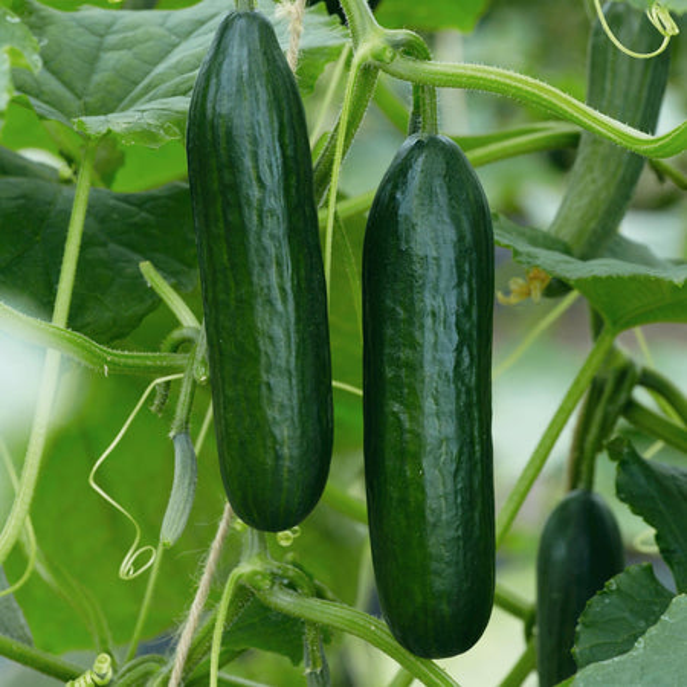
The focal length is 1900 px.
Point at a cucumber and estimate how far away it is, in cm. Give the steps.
Pixel: (428, 396)
Edges: (423, 135), (432, 657)
Size in the image = √((432 − 423)² + (657 − 135)²) = 522 px
Physical size ≈ 15.7 cm
Depth = focal length × physical size ÷ size in the image = 1900 × 15.7 ÷ 522 = 57.1 cm
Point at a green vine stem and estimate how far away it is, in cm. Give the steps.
Pixel: (553, 434)
Edges: (496, 547), (609, 328)
Size in the image = √((609 − 496)² + (547 − 328)²) = 246 px
Physical size ≈ 9.0 cm
Depth = focal length × physical size ÷ size in the image = 1900 × 9.0 ÷ 246 = 69.5 cm
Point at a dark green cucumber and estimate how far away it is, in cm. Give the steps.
Pixel: (260, 274)
Edges: (237, 12), (283, 525)
Size in the image = √((283 − 237)² + (525 − 12)²) = 515 px
Physical size ≈ 15.0 cm
Depth = focal length × physical size ÷ size in the image = 1900 × 15.0 ÷ 515 = 55.3 cm
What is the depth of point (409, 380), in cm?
56.9
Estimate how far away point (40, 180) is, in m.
0.73
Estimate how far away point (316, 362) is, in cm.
56.1
